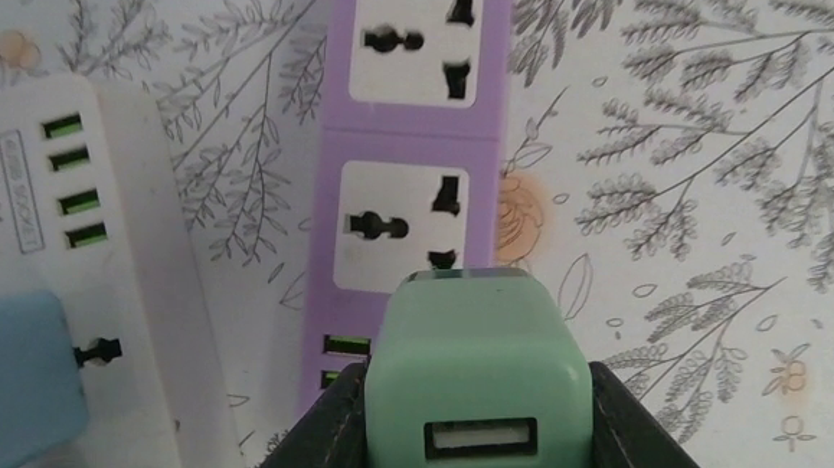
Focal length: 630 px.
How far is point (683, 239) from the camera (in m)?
0.187
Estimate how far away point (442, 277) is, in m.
0.106
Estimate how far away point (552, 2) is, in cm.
19.3
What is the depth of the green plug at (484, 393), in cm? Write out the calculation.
Physical size ≈ 2.5 cm
Edge pixels: (365, 393), (591, 393)
Apparent size = 591 - 365 = 226 px
Distance from the camera = focal length · physical size / apparent size = 630 · 2.5 / 226 = 7.0 cm
